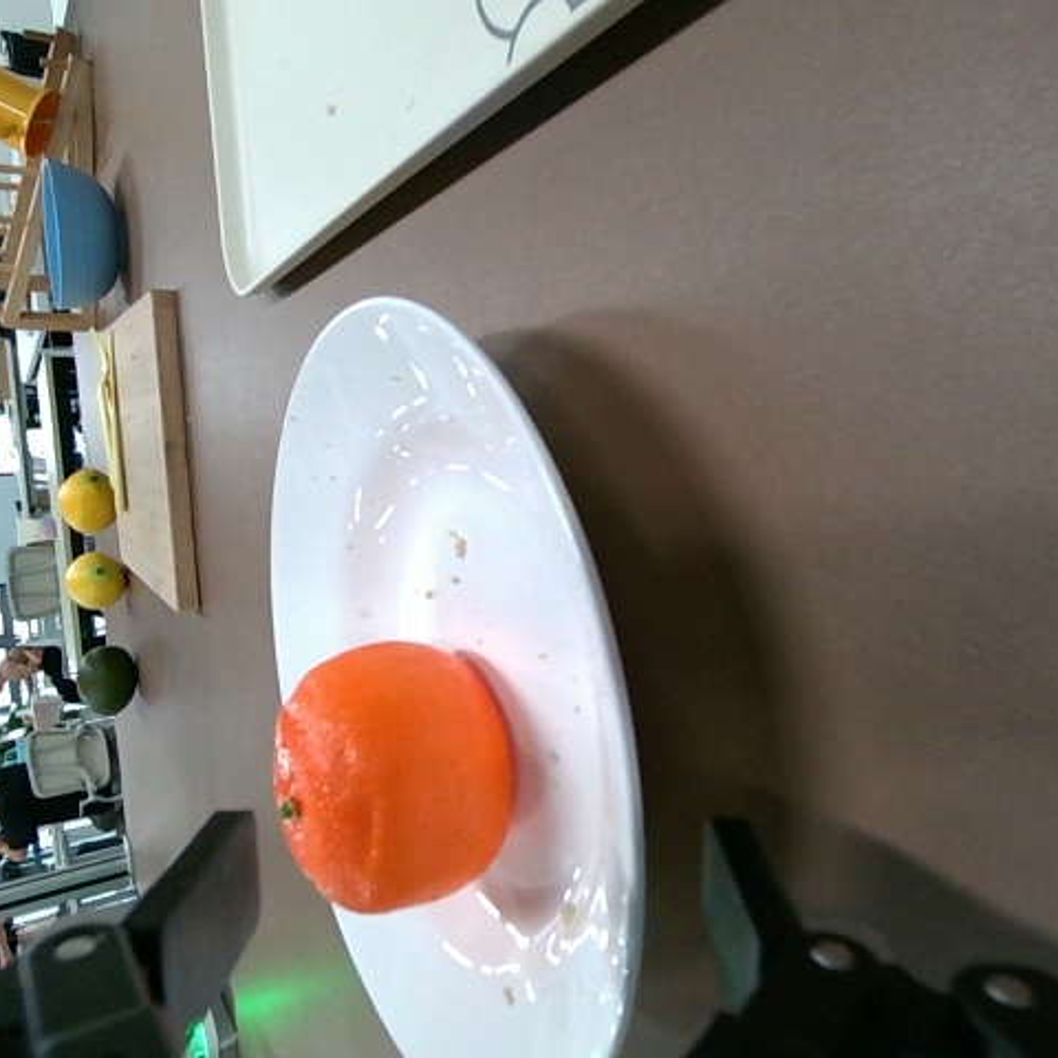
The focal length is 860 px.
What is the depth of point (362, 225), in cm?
31.9
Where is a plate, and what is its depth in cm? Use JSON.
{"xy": [428, 527], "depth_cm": 27.8}
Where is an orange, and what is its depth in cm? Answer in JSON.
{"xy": [393, 761], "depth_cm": 21.9}
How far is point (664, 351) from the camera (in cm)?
18.6
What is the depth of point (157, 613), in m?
0.833
